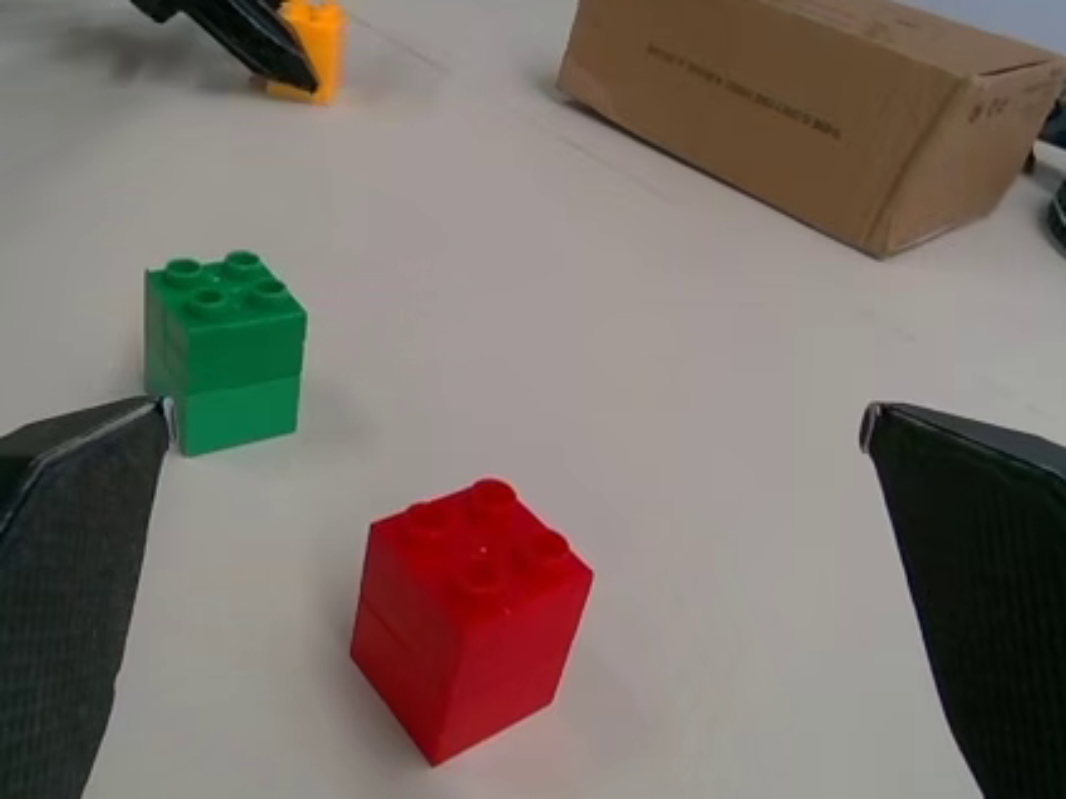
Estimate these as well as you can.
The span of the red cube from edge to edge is 4.6 cm.
